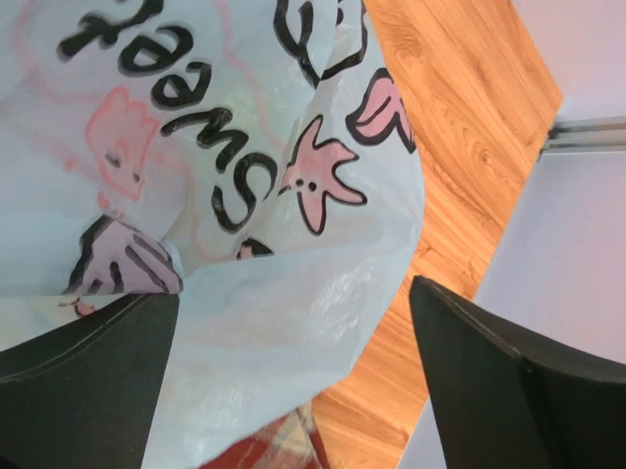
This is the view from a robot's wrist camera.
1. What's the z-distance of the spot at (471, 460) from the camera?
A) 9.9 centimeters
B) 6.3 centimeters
A)
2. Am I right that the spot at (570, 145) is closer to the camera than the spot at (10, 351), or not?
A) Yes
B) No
B)
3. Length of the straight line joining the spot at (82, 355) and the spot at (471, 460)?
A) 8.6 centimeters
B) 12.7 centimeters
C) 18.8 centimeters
A)
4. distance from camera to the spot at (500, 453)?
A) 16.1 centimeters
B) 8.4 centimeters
B)
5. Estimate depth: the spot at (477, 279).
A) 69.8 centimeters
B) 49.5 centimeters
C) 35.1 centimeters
B)
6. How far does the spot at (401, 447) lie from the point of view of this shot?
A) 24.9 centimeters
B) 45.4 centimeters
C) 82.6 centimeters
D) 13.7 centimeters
B)
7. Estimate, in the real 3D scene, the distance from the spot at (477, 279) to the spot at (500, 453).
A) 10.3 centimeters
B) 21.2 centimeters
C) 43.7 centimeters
C)
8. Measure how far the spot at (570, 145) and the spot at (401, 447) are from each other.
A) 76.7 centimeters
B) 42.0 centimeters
B)
